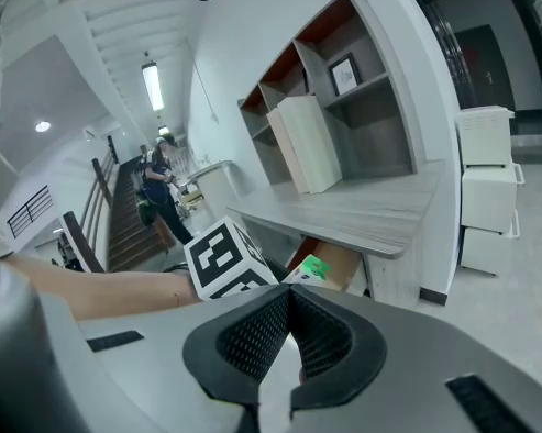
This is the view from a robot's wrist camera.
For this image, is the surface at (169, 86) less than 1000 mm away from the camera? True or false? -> false
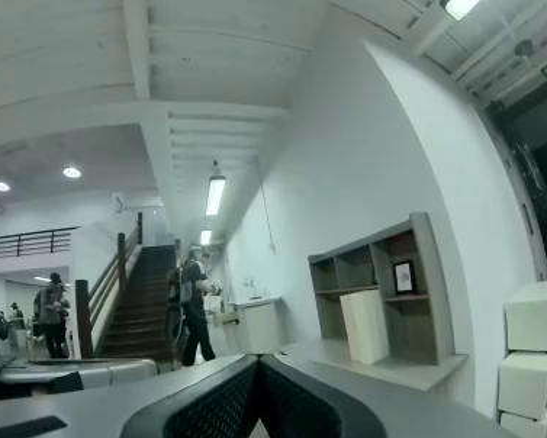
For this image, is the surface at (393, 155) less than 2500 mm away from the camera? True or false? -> true
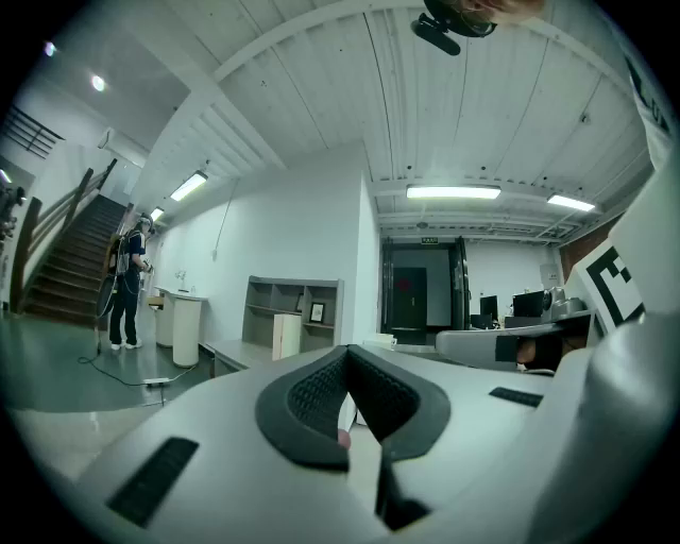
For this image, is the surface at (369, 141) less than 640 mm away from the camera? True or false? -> false
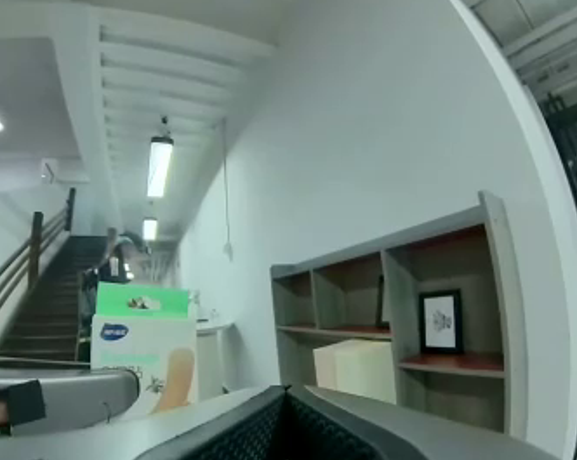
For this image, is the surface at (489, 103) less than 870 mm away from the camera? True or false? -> true
